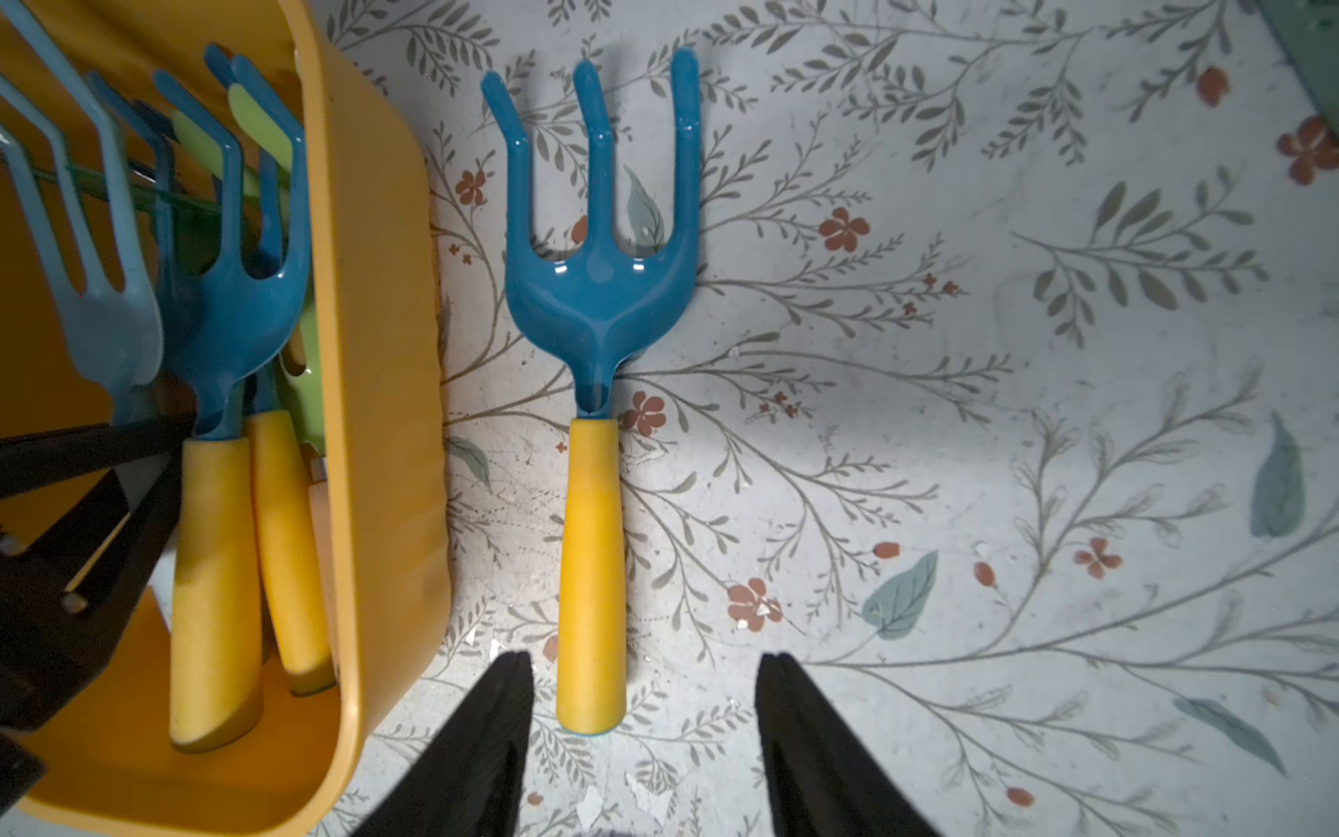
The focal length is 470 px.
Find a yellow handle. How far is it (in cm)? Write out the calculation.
Location: (593, 594)
Endpoints: (561, 576), (625, 576)
Apparent span = 625 - 561 = 64 px
Actual span ~ 2.3 cm
Distance = focal length * actual span / apparent span = 470 * 2.3 / 64 = 16.9 cm
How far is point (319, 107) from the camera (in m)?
0.122
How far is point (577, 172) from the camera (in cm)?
17.9
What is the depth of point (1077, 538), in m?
0.154
